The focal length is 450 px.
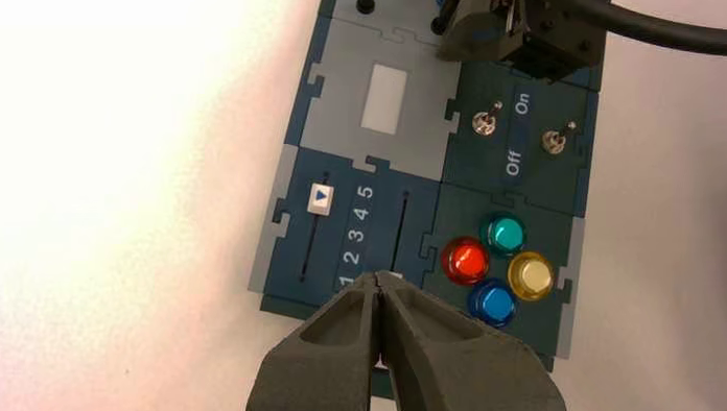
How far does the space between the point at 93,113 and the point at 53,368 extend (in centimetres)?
20.8

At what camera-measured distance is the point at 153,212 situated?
0.366 meters

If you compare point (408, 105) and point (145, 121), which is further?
point (145, 121)

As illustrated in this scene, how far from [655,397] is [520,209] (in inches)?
9.51

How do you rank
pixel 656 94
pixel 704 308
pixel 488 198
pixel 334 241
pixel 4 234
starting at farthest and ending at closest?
pixel 656 94
pixel 704 308
pixel 4 234
pixel 488 198
pixel 334 241

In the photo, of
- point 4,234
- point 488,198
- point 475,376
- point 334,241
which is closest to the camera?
point 475,376

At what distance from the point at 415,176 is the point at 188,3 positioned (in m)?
0.268

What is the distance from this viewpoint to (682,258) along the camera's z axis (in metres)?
0.436

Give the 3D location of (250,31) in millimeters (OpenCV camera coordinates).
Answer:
(-103, -158, 407)

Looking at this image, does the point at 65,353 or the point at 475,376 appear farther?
the point at 65,353

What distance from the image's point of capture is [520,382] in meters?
0.073

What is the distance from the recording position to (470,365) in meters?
0.078

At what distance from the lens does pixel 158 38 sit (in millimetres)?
393

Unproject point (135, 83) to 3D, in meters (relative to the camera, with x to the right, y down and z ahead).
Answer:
(-0.197, -0.105, 0.383)

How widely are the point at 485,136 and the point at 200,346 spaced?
0.272 metres

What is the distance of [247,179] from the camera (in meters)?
0.383

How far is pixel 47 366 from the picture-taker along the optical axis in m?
0.332

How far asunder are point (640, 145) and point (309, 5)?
346 millimetres

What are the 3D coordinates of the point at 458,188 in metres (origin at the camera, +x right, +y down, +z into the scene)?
(0.065, -0.012, 0.318)

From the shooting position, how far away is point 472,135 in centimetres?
32.7

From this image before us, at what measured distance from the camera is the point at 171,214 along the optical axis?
0.368 metres

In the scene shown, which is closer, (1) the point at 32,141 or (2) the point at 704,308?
(1) the point at 32,141

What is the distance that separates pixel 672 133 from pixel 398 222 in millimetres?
331
